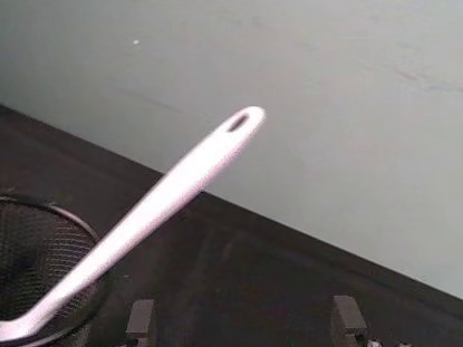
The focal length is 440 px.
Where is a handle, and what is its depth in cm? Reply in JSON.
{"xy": [220, 148], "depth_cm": 17.3}
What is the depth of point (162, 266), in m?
0.349
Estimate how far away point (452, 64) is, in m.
0.633
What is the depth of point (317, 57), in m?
0.681
